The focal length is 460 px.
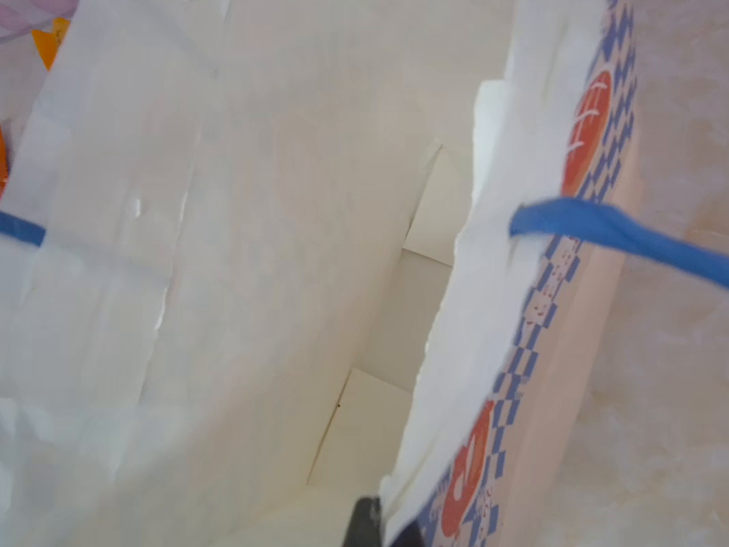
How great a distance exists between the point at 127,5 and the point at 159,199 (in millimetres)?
59

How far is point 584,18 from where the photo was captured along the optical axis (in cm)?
7.9

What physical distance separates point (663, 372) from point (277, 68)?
0.297m

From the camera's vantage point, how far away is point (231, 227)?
0.649 ft

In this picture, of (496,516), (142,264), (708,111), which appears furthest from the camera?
(708,111)

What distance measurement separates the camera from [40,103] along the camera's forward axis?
135 millimetres

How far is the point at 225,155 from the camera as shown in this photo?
0.187 m

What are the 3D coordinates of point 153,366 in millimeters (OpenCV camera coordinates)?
(-83, 34, 185)

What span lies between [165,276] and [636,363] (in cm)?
29.8

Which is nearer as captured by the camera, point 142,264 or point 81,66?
point 81,66

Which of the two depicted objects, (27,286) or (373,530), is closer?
(373,530)

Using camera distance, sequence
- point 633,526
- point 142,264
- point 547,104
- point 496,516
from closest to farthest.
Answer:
1. point 547,104
2. point 496,516
3. point 142,264
4. point 633,526

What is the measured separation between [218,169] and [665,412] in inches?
12.00

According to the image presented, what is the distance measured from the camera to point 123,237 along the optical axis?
0.163 metres

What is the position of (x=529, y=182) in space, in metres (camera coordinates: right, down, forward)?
(0.029, -0.015, 0.079)

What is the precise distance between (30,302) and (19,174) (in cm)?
3.7

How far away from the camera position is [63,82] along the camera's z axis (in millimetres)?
137

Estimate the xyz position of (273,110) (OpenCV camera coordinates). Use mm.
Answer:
(-39, -66, 198)

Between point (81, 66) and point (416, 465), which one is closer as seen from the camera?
point (416, 465)

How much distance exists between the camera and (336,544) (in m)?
0.254

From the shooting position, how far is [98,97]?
0.144 m

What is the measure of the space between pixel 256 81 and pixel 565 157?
14.3cm

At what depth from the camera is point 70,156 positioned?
0.463 feet
